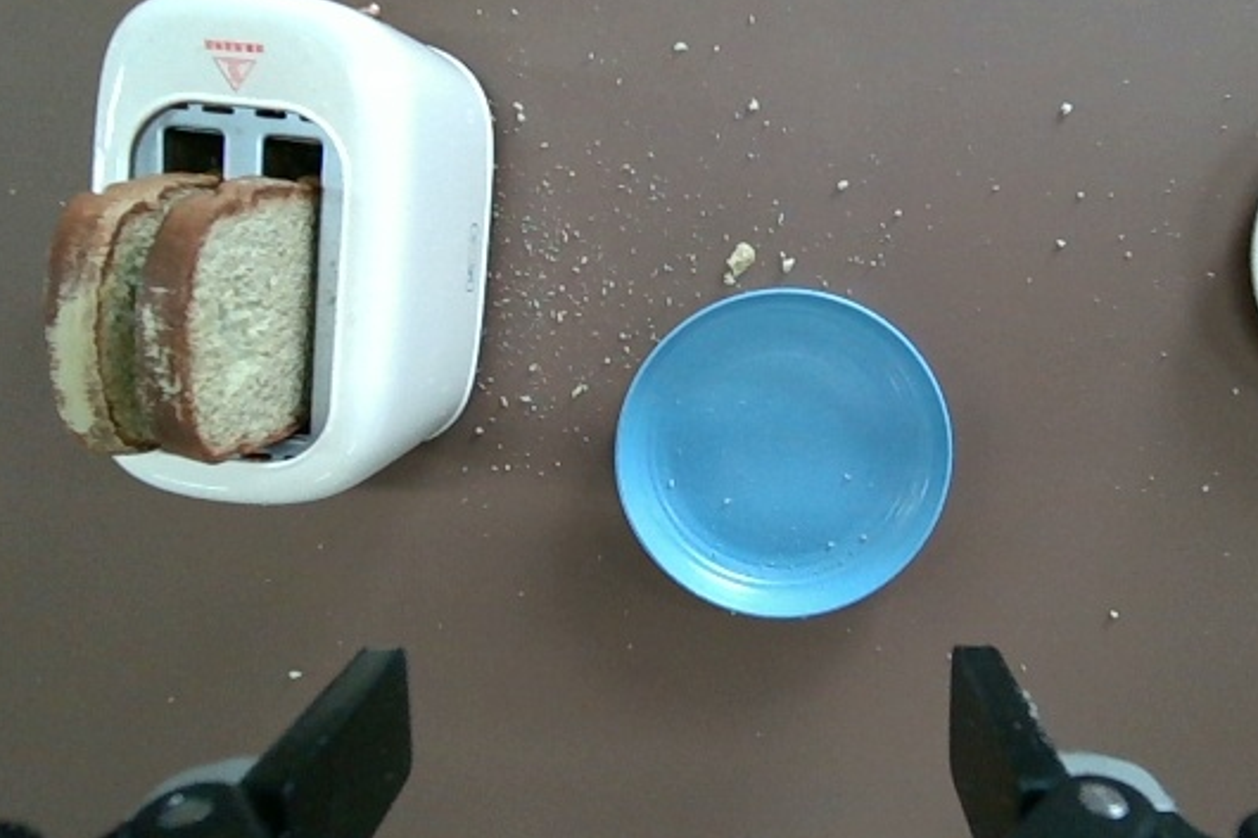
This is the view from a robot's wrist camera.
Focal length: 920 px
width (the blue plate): 19.6 cm
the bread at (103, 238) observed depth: 31.6 cm
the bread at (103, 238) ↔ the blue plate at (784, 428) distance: 35.7 cm
